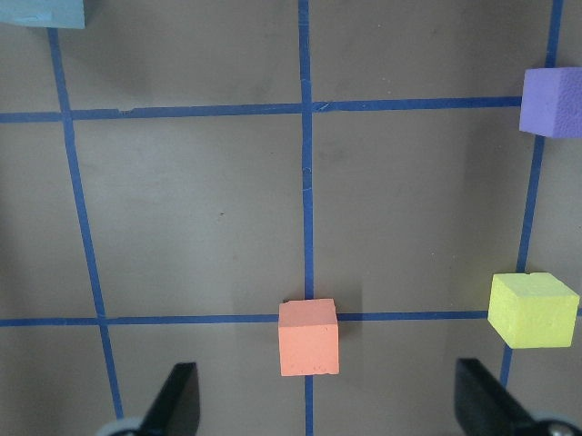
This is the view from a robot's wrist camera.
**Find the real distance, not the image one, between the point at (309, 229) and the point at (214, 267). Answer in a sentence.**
The segment joining the point at (309, 229) and the point at (214, 267) has a length of 0.117 meters.

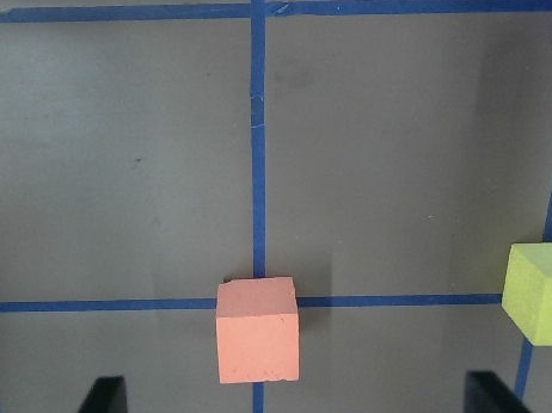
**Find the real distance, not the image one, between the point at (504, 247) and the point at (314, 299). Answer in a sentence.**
The segment joining the point at (504, 247) and the point at (314, 299) has a length of 0.162 meters.

